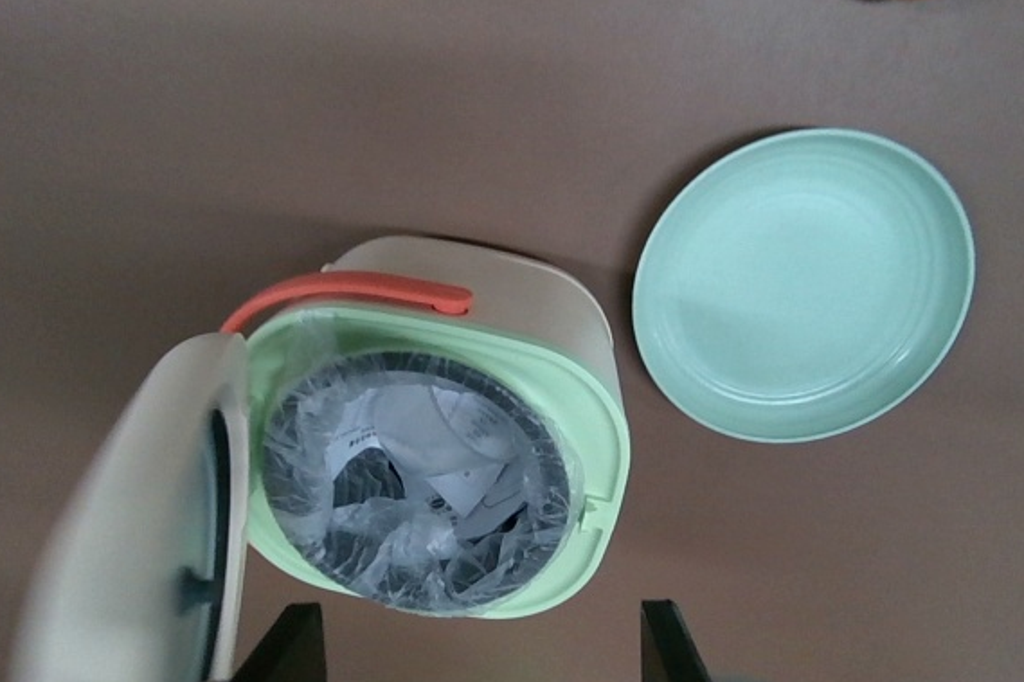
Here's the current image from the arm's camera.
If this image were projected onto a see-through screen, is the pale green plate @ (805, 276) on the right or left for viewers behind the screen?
left
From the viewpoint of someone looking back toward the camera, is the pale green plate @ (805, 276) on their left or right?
left
